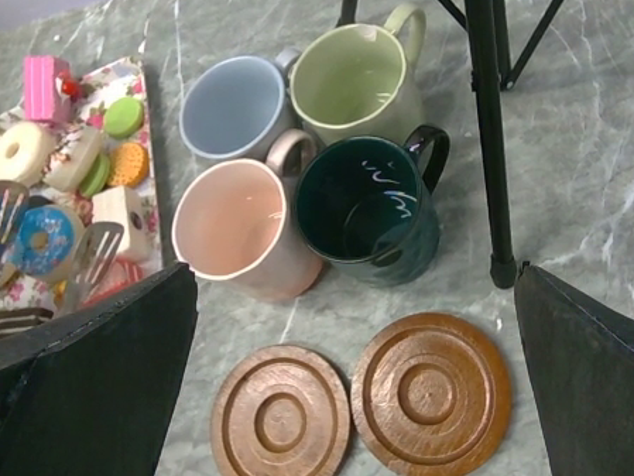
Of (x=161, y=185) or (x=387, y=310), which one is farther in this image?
(x=161, y=185)

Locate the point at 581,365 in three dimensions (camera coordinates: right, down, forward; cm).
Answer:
(4.8, 2.3, 9.8)

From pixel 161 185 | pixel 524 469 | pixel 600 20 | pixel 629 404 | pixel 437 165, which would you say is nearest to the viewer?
pixel 629 404

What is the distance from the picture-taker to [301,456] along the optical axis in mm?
398

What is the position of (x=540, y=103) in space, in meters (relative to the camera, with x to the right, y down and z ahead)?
(0.177, -0.106, 0.420)

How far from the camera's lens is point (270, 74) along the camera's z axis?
41.1 centimetres

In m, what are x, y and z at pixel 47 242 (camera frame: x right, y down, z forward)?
(-0.238, 0.003, 0.517)

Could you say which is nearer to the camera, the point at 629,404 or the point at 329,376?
the point at 629,404

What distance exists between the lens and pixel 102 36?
646mm

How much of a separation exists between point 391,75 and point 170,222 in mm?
241

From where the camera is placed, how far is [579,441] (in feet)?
0.328

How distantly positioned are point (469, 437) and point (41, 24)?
67.4 cm

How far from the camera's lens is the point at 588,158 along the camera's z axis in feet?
1.285

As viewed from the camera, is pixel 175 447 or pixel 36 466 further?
pixel 175 447

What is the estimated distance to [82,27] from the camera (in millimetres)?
665

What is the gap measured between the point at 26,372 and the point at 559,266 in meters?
0.361

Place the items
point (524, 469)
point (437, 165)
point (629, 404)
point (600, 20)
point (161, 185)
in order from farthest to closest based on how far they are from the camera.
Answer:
1. point (161, 185)
2. point (600, 20)
3. point (437, 165)
4. point (524, 469)
5. point (629, 404)

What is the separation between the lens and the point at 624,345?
85mm

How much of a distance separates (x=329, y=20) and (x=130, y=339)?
18.72 inches

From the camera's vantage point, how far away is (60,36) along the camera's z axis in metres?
0.674

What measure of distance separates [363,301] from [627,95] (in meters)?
0.256

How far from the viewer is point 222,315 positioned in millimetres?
468

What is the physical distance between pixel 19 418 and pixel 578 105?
16.76 inches
